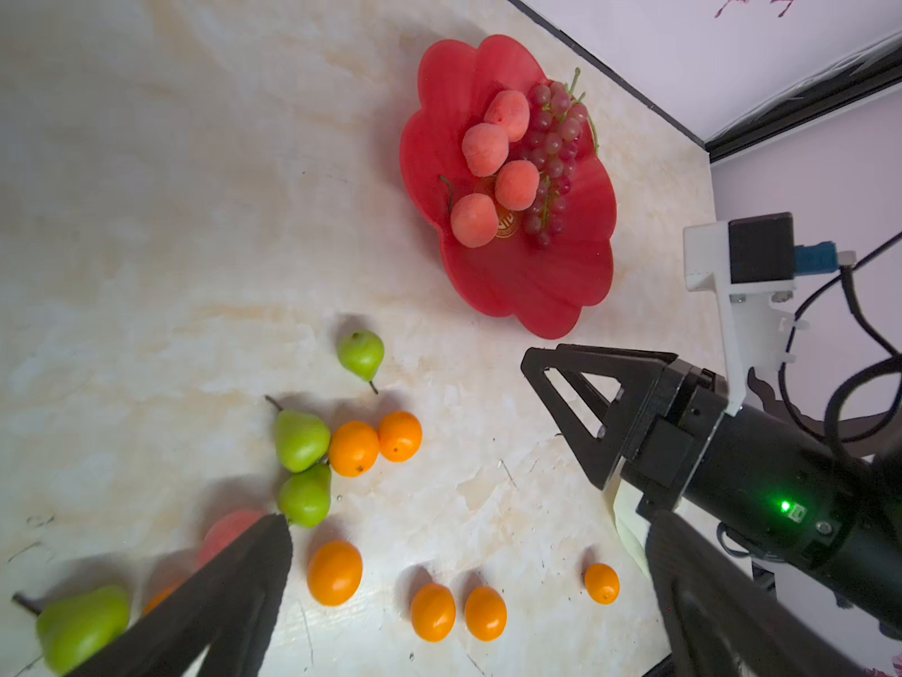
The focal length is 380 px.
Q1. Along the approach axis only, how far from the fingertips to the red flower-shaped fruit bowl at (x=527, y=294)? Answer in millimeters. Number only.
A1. 274

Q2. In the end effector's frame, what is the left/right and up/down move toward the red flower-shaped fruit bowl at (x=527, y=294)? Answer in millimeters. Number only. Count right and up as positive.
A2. (+65, -52)

